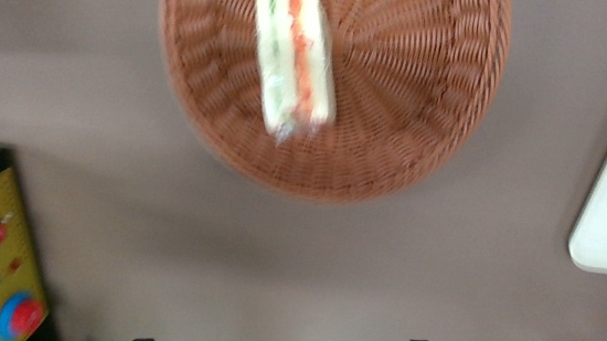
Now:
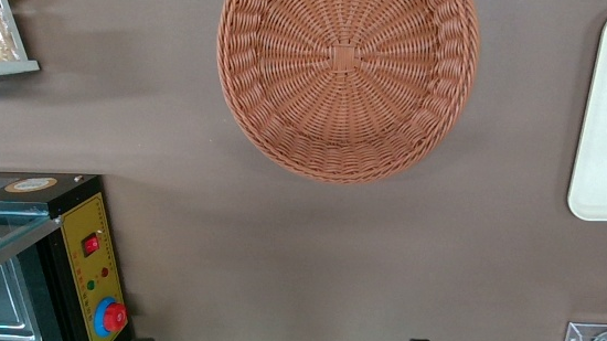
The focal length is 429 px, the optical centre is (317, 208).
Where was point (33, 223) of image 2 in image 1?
out of view
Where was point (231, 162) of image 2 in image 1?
[178, 151]
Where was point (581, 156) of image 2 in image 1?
[594, 195]
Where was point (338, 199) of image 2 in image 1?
[305, 208]
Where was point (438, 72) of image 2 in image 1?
[448, 76]
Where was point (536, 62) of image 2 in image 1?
[568, 79]
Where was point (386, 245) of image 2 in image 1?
[356, 264]
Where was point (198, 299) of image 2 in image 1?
[132, 297]
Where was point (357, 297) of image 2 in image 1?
[315, 314]
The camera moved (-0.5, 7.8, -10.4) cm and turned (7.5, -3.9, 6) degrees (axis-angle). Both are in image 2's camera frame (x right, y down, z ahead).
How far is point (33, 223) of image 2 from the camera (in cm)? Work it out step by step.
Match in image 1: out of view, so can't triangulate
Depth ≈ 50.3 cm
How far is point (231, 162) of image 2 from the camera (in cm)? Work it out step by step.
Match in image 1: (178, 151)
Lens distortion: small
Without the rotation = (178, 151) rotated by (-7.5, 3.9, -6) degrees = (208, 221)
Parallax in y = 221 - 162 = 59 px
Pixels from centre = 221 - 208 = 13 px
Depth = (focal length * move down - pixels from centre * move ahead) / parallax = (429 * 7.8 - 13 * (-10.4)) / 59 = (3346.2 - (-135.2)) / 59 = 3481.4 / 59 = 59.0 cm
